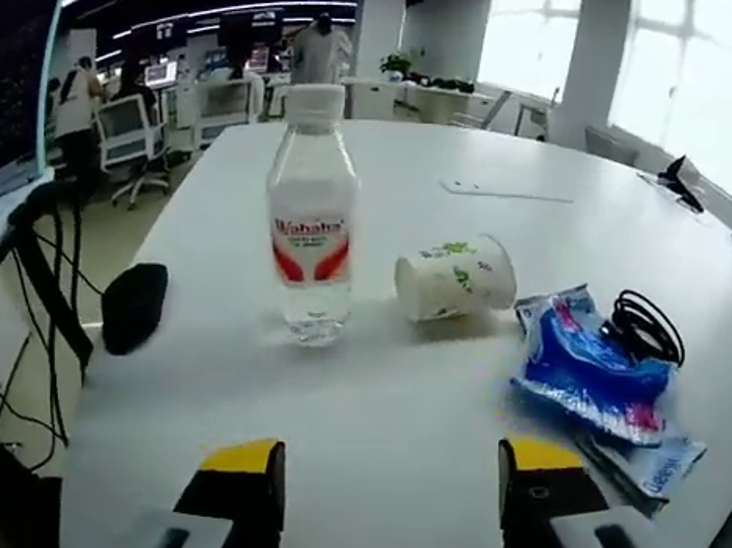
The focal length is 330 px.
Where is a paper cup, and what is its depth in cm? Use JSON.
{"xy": [455, 279], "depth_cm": 24.2}
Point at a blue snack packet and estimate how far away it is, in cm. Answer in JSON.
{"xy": [594, 370], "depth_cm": 20.3}
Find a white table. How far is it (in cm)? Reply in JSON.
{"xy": [398, 393], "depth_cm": 22.0}
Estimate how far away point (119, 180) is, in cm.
217.4
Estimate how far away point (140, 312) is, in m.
0.221
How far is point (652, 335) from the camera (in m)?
0.291
